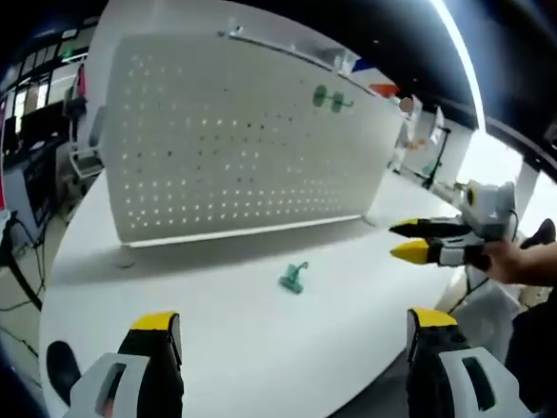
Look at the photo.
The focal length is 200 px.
Does the camera see the white table @ (222,320) from a shorter distance than the white perforated mounting plate @ (231,148)? Write 1 for yes and 0 for no.
=> 1
If I'm looking through this camera, how far away is the spot at pixel (401,243)? A rough figure will do.
=> 56 cm
Say how far the white table @ (222,320) is from the white perforated mounting plate @ (231,148). A rough figure will do.
=> 27 cm
What depth would a depth sensor at the camera report for the small green hook assembly @ (293,276)? A rough figure will do.
=> 35 cm
From the camera, how far is the spot at pixel (155,129)? A rough figure will do.
=> 25 cm
I want the one farther from the camera, the spot at pixel (188,122) or the spot at pixel (401,194).
=> The spot at pixel (401,194)
